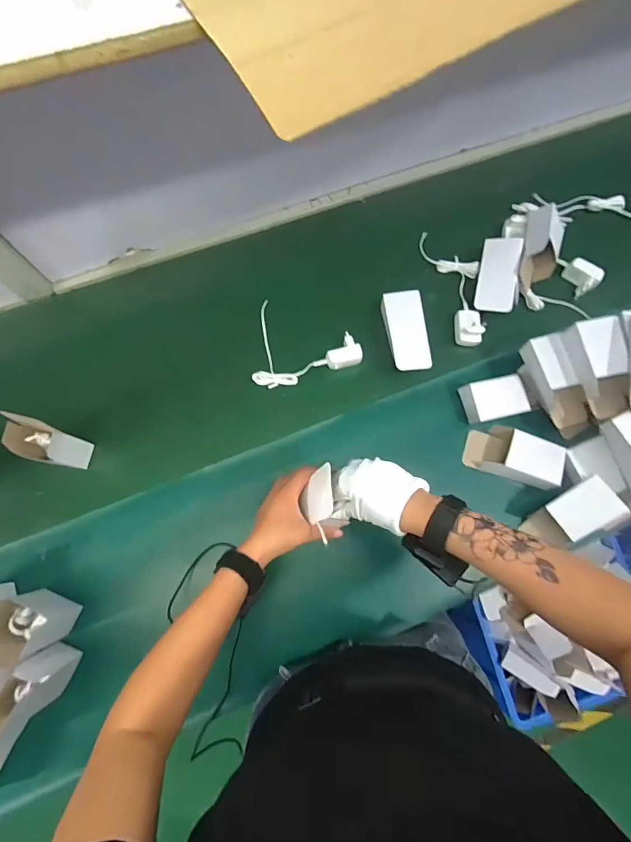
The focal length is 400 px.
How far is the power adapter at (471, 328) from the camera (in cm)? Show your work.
Edge pixels: (469, 309), (469, 347)
Real size ≈ 6.8 cm
Size in pixels = 347 - 309 = 38 px
Distance from the camera = focal length × real size / size in pixels = 400 × 6.8 / 38 = 71.6 cm
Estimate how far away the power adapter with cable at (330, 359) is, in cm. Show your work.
Edge pixels: (264, 347), (362, 347)
Real size ≈ 17.3 cm
Size in pixels = 362 - 264 = 98 px
Distance from the camera = focal length × real size / size in pixels = 400 × 17.3 / 98 = 70.6 cm
